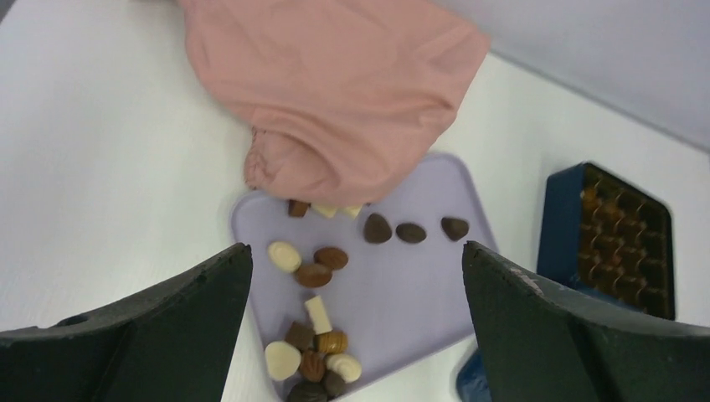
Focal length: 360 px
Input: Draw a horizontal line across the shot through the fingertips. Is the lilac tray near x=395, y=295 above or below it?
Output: Below.
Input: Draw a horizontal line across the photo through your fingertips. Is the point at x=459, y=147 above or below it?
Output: Above.
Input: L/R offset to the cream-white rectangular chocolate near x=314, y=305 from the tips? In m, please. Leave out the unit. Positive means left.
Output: +0.043
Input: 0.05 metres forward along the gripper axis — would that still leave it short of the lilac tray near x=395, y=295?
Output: Yes.
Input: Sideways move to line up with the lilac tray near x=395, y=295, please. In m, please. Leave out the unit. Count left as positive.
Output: -0.041
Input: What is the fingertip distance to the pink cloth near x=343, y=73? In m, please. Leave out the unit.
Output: 0.310
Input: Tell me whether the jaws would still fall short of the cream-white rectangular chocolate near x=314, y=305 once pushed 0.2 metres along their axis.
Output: No.
